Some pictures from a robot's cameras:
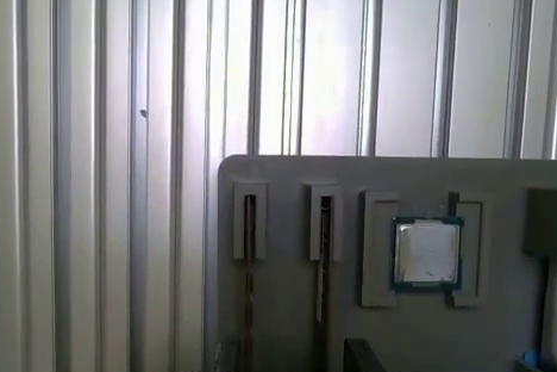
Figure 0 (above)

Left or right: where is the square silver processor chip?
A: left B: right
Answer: B
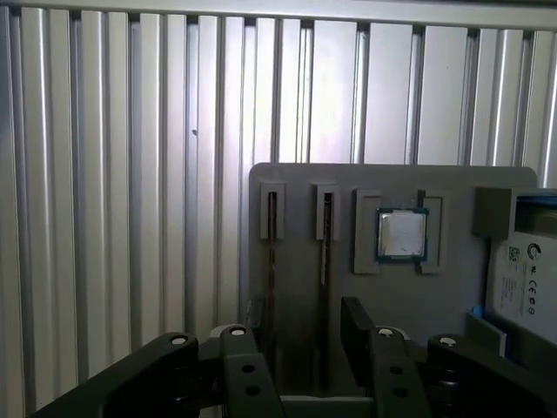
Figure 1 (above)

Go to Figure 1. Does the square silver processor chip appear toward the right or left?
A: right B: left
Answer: A
